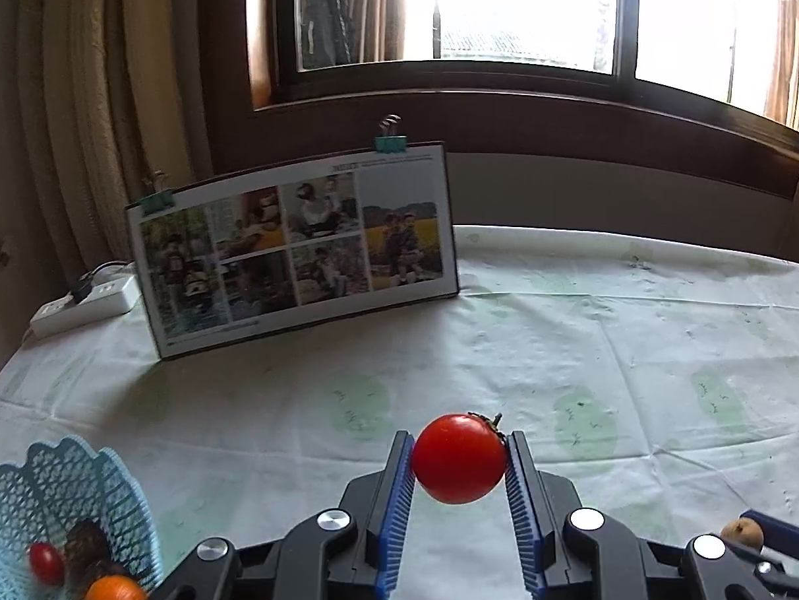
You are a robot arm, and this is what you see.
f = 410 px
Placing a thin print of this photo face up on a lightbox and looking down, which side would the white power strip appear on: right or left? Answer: left
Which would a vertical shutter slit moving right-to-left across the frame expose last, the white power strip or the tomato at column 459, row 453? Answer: the white power strip
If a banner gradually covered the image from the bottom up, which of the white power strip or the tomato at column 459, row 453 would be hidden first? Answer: the tomato
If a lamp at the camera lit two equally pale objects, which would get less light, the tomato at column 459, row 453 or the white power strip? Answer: the white power strip
